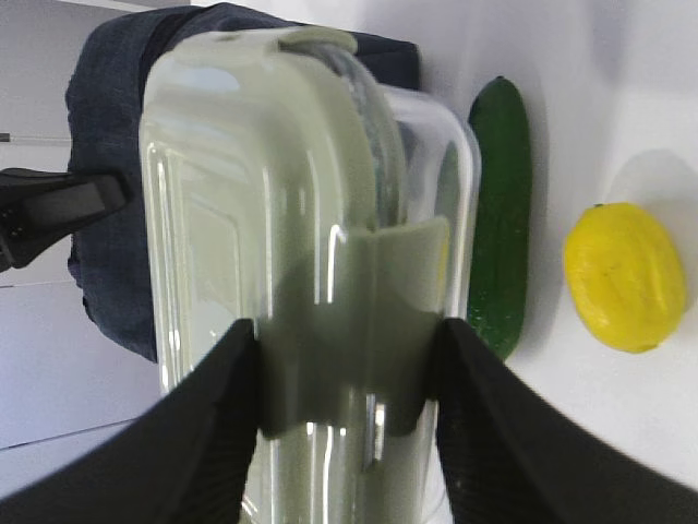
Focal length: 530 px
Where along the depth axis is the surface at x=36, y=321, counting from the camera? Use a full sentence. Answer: Looking through the camera, the surface at x=36, y=321 is about 145.7 cm away.
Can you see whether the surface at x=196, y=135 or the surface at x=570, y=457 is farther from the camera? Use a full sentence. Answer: Of the surface at x=196, y=135 and the surface at x=570, y=457, the more distant from the viewpoint is the surface at x=196, y=135.
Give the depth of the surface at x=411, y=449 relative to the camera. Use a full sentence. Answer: From the lens, the surface at x=411, y=449 is about 10.9 cm away.
